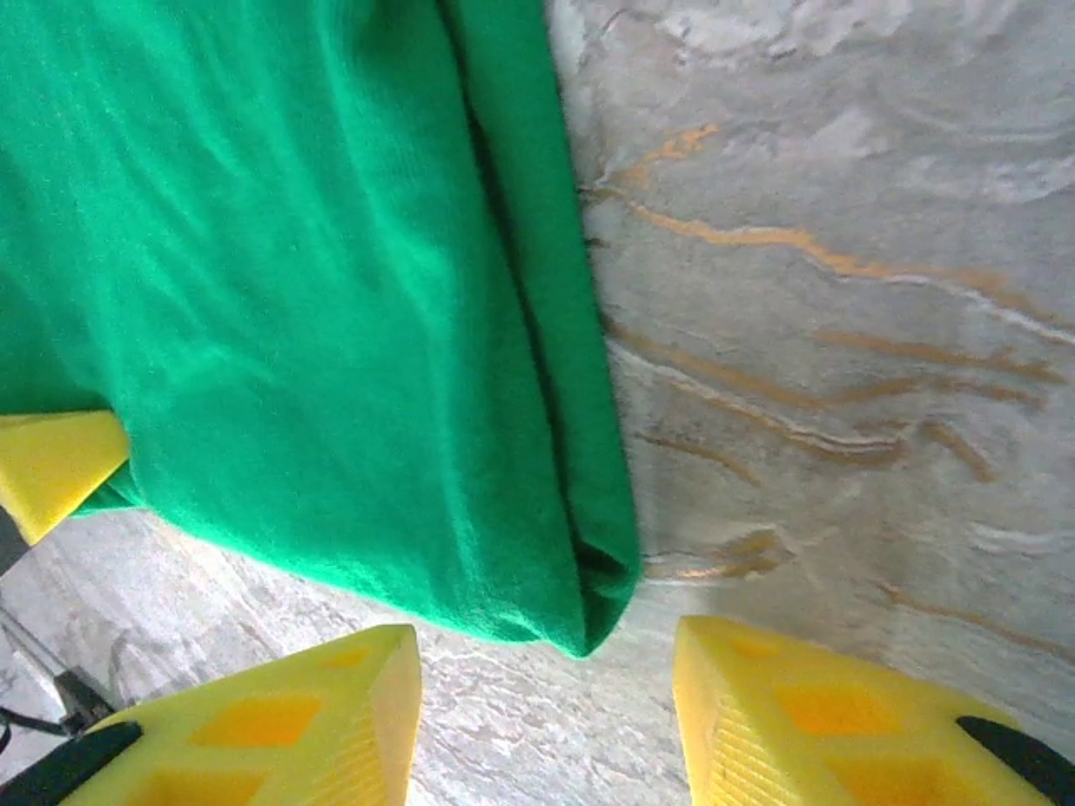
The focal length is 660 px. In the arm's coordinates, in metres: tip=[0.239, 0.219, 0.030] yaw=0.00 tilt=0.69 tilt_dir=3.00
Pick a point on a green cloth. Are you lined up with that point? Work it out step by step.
Green cloth: at (293, 239)
Going straight down, the gripper lands at: (569, 632)
Error right in the image ~ -0.061 m
Error up in the image ~ 0.054 m
Image right, in the arm's axes = (cos(yaw), sin(yaw)) = (cos(0.00), sin(0.00)) = (1.000, 0.000)
Image up, in the arm's axes = (-sin(yaw), cos(yaw)) = (0.000, 1.000)
Move = error right * image right + error up * image up = -0.061 * (1.000, 0.000) + 0.054 * (0.000, 1.000) = (-0.061, 0.054) m
Goal = tip + move = (0.239, 0.219) + (-0.061, 0.054) = (0.178, 0.273) m
Distance to move = sqrt((-0.061)**2 + 0.054**2) = 0.081 m
Lined up (within 0.02 m)? 0.081 >= 0.02, so no
